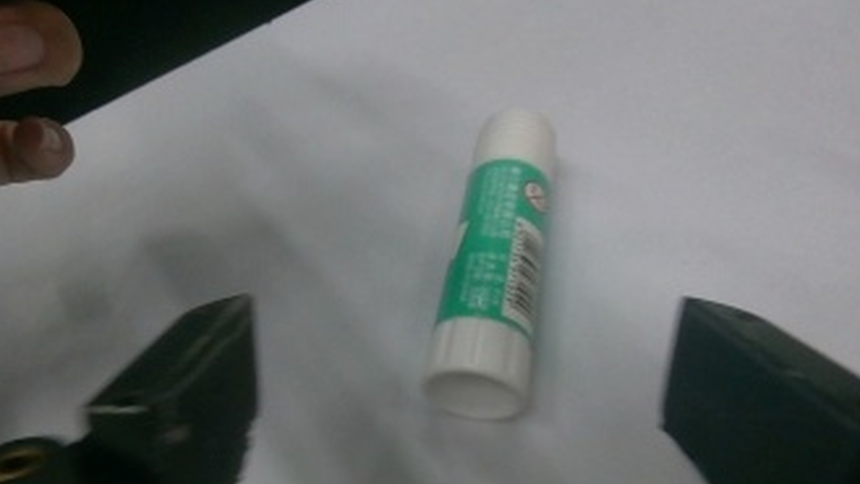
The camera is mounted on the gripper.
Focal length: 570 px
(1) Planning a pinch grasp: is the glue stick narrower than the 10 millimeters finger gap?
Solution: no
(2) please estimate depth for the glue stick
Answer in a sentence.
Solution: The camera's distance to the glue stick comes out to 129 millimeters.
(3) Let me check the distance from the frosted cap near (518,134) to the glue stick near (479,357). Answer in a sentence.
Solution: Measured in 3D, the distance from the frosted cap near (518,134) to the glue stick near (479,357) is 79 millimeters.
